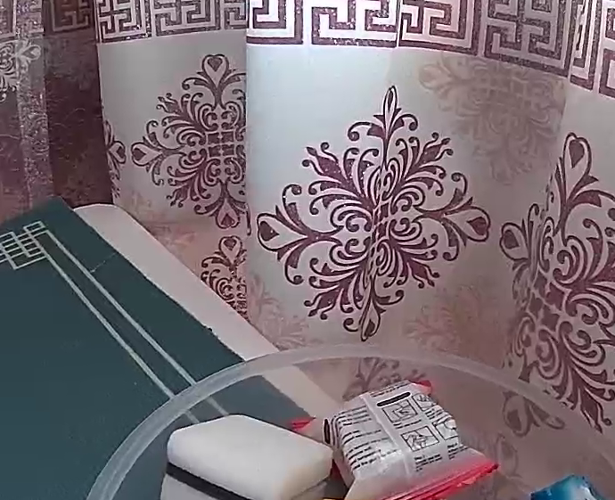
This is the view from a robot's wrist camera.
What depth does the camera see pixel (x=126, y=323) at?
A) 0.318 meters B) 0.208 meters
A
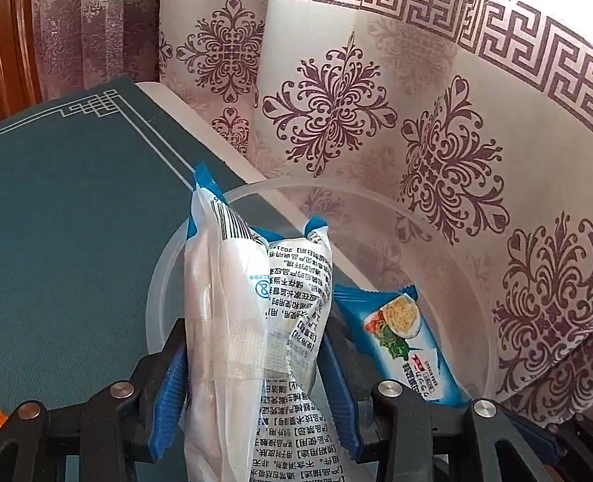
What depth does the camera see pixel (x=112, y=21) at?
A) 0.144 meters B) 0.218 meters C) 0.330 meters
C
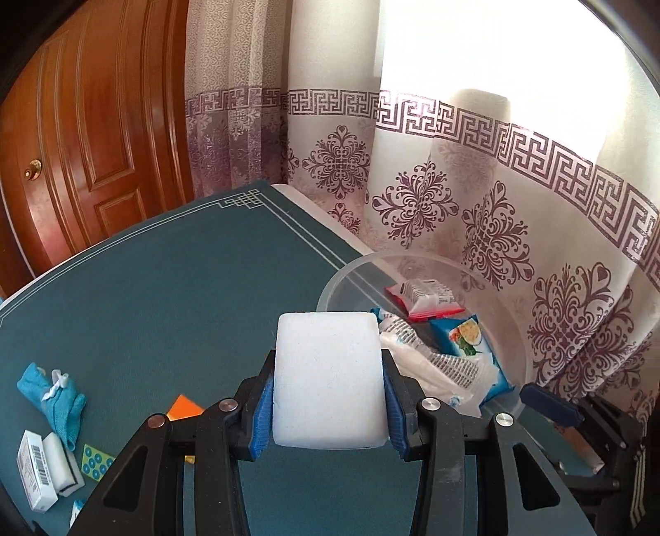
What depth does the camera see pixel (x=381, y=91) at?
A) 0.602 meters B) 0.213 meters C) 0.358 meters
B
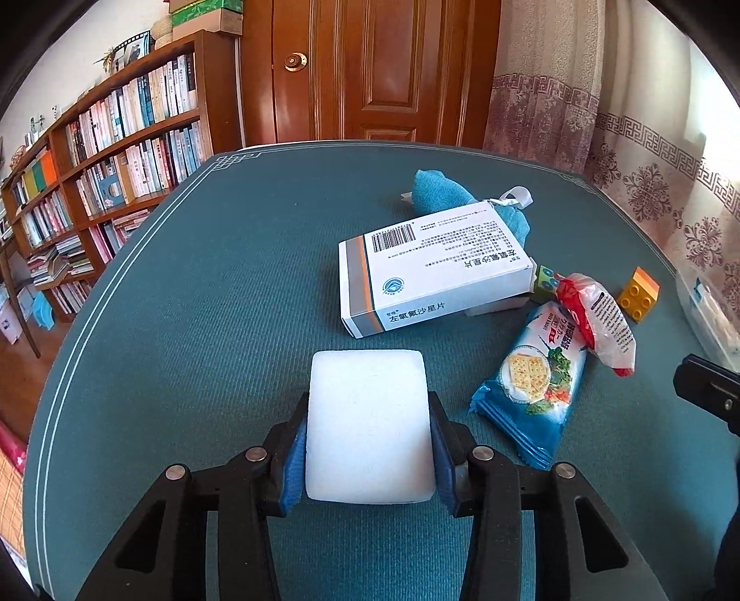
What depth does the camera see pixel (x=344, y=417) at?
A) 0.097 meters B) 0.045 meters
A
